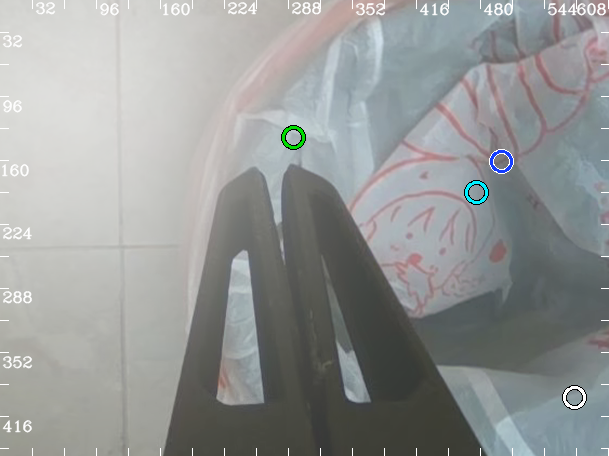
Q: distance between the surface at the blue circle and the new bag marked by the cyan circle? 2.0 centimetres
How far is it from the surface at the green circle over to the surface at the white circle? 19.5 centimetres
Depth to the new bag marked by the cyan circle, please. 38.5 centimetres
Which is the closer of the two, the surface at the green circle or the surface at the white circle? The surface at the green circle
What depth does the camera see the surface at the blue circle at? 38.0 centimetres
